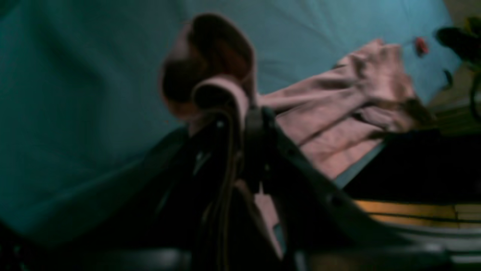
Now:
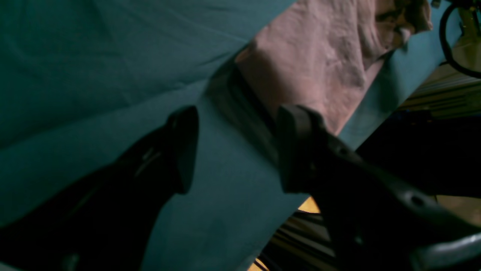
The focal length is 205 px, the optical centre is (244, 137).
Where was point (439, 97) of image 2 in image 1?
[444, 114]
